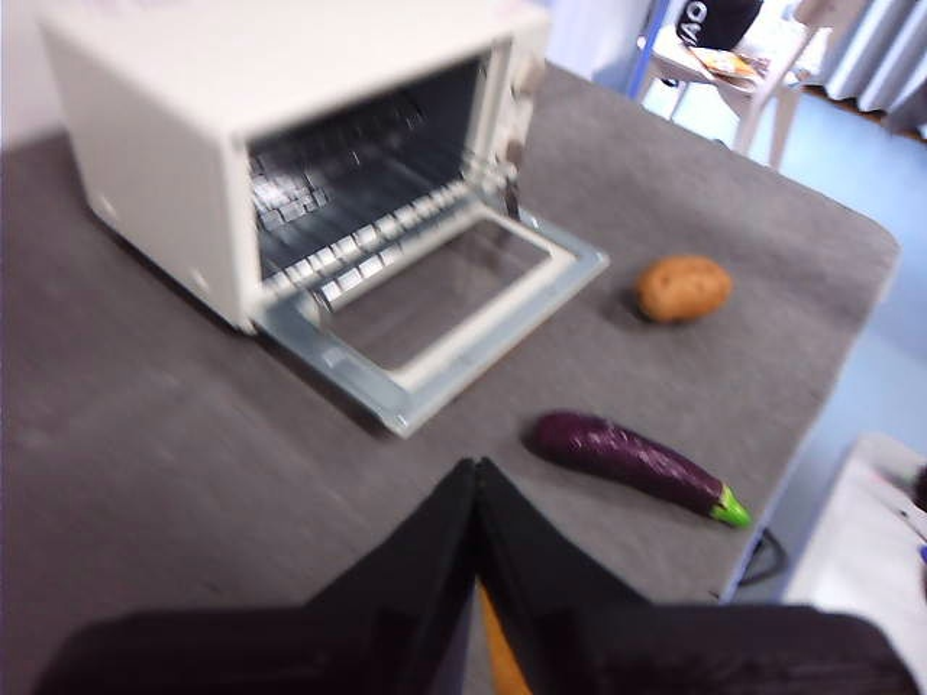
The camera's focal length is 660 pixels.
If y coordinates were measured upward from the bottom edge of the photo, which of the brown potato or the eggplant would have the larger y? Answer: the brown potato
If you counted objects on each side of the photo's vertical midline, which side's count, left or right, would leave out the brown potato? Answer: left
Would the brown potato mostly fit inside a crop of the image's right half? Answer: yes
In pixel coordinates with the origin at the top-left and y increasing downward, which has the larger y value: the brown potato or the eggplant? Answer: the eggplant
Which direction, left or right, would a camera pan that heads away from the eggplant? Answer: left
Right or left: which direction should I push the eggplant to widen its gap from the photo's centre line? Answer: right
